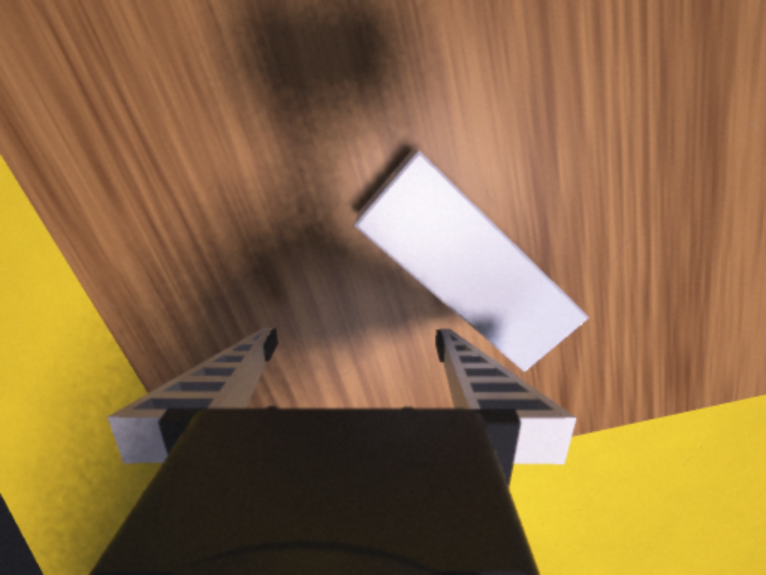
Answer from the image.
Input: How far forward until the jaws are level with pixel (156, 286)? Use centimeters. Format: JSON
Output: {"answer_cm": 1.9}
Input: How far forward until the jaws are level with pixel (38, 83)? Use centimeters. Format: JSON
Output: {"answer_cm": 2.0}
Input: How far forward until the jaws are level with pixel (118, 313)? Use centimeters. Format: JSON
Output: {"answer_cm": 1.8}
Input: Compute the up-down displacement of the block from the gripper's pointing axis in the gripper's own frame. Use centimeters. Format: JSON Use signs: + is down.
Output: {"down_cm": -3.6}
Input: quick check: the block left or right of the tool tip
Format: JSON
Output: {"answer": "right"}
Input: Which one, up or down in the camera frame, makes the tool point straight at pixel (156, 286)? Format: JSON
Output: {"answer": "up"}
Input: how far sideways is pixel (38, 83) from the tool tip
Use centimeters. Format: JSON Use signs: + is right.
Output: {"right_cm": -11.7}
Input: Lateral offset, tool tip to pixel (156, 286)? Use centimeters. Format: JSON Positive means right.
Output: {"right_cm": -9.2}
